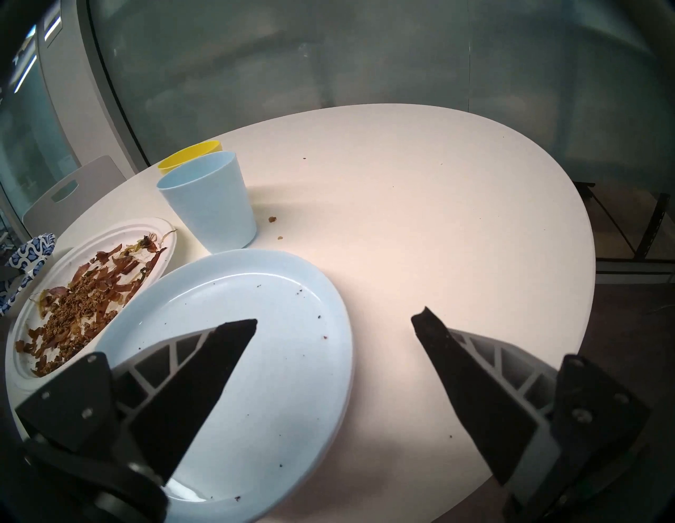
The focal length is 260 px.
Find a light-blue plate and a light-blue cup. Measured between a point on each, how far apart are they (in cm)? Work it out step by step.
Light-blue plate: pixel (273, 424), depth ~ 12.6 cm
Light-blue cup: pixel (205, 189), depth ~ 19.9 cm
Gap in the image plane ~ 15.9 cm
Depth gap = 19.9 - 12.6 = 7.3 cm
Distance = sqrt(gap in the image plane**2 + depth gap**2) = sqrt(15.9**2 + 7.3**2) = 17.5 cm
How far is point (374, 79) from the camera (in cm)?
70.5
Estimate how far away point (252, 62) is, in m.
0.74
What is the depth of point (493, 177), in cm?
27.6
